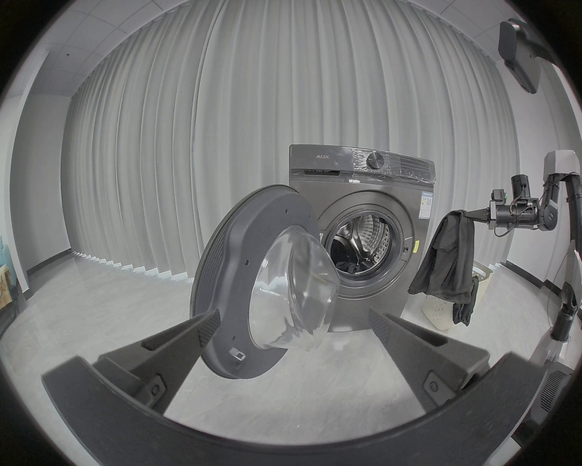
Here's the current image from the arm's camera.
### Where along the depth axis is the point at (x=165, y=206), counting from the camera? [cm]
98 cm

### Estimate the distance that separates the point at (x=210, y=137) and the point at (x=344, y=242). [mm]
1059 mm

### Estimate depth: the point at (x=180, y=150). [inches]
34 in

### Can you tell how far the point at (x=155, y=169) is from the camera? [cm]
90 cm

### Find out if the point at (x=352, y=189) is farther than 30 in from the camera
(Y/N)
N

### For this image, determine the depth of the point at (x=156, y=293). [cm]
92 cm

